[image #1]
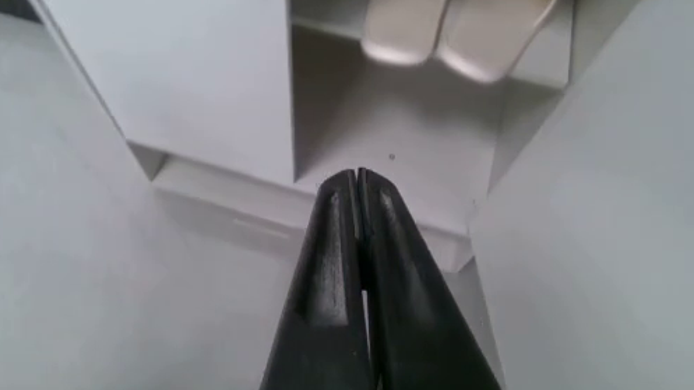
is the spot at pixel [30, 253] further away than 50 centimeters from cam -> yes
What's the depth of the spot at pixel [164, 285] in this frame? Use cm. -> roughly 72.6 centimeters
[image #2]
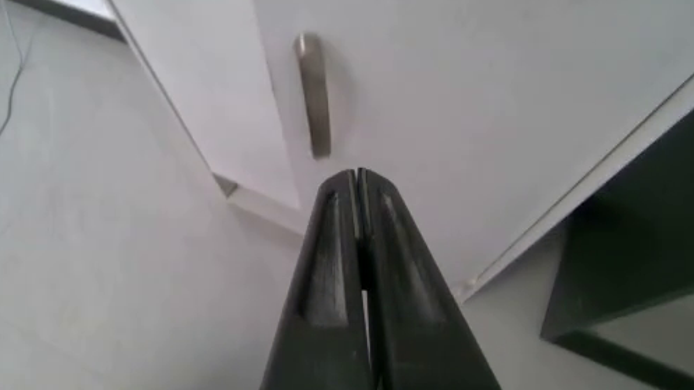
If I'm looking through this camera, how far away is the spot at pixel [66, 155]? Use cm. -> roughly 107.1 centimeters
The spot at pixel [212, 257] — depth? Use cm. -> roughly 93.1 centimeters
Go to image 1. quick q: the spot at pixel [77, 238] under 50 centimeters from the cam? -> no
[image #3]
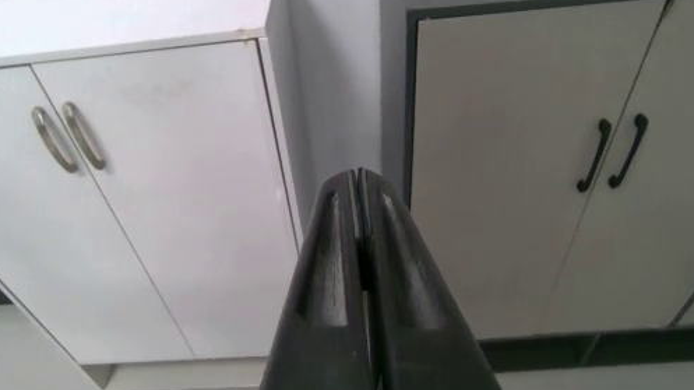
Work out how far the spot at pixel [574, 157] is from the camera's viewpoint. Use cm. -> roughly 64.3 centimeters
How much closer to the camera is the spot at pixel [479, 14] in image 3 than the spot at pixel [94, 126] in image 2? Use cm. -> 61.2 centimeters
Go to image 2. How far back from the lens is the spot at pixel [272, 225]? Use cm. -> roughly 95.6 centimeters
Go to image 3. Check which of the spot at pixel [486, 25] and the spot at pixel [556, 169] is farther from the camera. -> the spot at pixel [556, 169]
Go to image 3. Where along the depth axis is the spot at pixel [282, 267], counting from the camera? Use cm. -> roughly 77.4 centimeters
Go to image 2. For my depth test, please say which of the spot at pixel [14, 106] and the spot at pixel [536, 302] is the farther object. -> the spot at pixel [14, 106]
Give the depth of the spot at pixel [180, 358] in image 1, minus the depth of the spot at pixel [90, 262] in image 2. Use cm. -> -25.7 centimeters
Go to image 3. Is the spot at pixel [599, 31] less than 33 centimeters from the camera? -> no
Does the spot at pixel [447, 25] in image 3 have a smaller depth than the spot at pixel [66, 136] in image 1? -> yes
